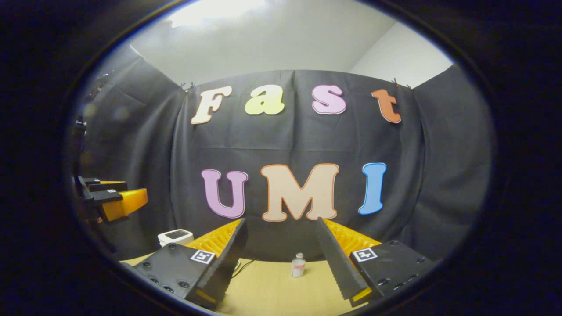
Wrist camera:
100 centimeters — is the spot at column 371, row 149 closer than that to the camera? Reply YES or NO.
YES
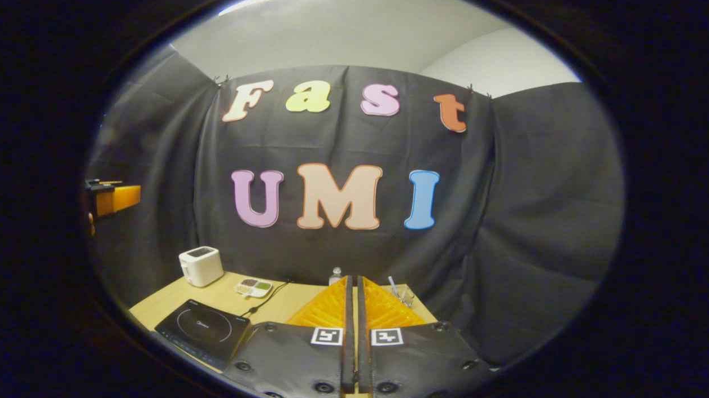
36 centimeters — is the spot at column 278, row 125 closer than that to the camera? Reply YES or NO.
NO
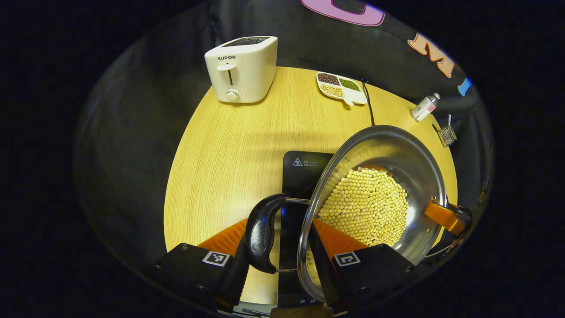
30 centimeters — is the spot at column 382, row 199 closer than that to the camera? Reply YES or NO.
YES
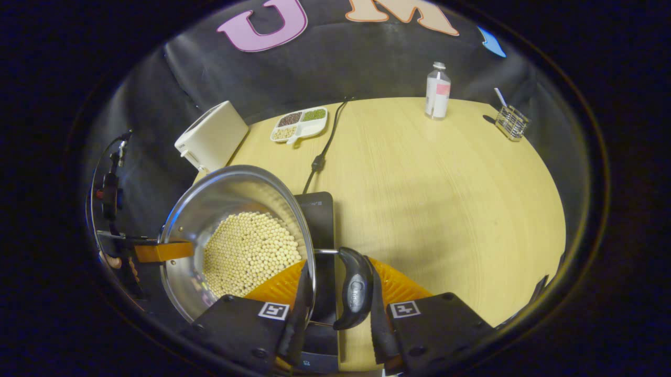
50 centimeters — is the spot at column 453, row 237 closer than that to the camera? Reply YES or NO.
YES
